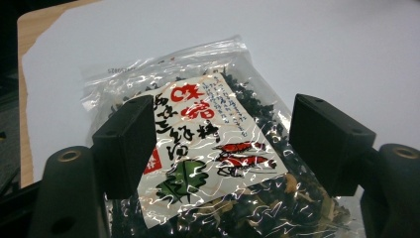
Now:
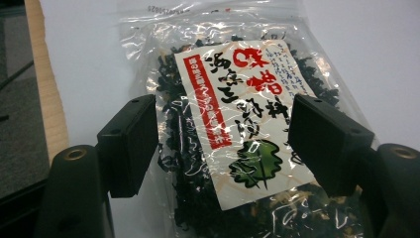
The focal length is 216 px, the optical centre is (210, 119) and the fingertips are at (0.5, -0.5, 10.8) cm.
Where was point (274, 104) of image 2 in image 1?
[205, 127]
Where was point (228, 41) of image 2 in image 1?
[168, 83]
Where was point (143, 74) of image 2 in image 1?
[96, 123]
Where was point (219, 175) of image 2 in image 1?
[146, 196]
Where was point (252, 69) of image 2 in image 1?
[187, 102]
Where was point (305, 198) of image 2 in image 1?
[230, 207]
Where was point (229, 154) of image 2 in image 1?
[158, 176]
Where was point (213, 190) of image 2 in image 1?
[140, 211]
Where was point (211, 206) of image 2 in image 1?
[138, 226]
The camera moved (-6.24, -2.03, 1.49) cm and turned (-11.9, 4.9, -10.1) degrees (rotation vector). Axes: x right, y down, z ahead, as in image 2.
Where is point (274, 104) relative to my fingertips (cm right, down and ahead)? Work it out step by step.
In image 1: (205, 127)
Lens distortion: small
Without the rotation = (205, 127) rotated by (11.9, -4.9, 10.1) degrees = (189, 79)
Parallax in x = 189 - 274 = -85 px
Pixels from centre = 189 - 210 = -21 px
Depth = (focal length * move right - pixels from centre * move ahead) / parallax = (216 * (-6.24) - (-21) * 1.49) / (-85) = (-1347.84 - (-31.29)) / (-85) = -1316.55 / (-85) = 15.5 cm
Right of the camera = (x - centre x) * depth / focal length = (274 - 210) * 15.5 / 216 = 4.6 cm
Down from the camera = (y - centre y) * depth / focal length = (104 - 119) * 15.5 / 216 = -1.1 cm
From the fingertips = (right, down, depth) - fingertips = (4.6, -1.1, 15.5) - (0.5, -0.5, 10.8) = (4.1, -0.6, 4.7) cm
Between the fingers? no
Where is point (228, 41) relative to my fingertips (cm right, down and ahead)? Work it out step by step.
In image 1: (168, 83)
Lens distortion: small
Without the rotation = (168, 83) rotated by (11.9, -4.9, 10.1) degrees = (157, 24)
Parallax in x = 157 - 228 = -71 px
Pixels from centre = 157 - 210 = -53 px
Depth = (focal length * move right - pixels from centre * move ahead) / parallax = (216 * (-6.24) - (-53) * 1.49) / (-71) = (-1347.84 - (-78.97)) / (-71) = -1268.87 / (-71) = 17.9 cm
Right of the camera = (x - centre x) * depth / focal length = (228 - 210) * 17.9 / 216 = 1.5 cm
Down from the camera = (y - centre y) * depth / focal length = (41 - 119) * 17.9 / 216 = -6.5 cm
From the fingertips = (right, down, depth) - fingertips = (1.5, -6.5, 17.9) - (0.5, -0.5, 10.8) = (1.0, -6.0, 7.1) cm
Between the fingers? no
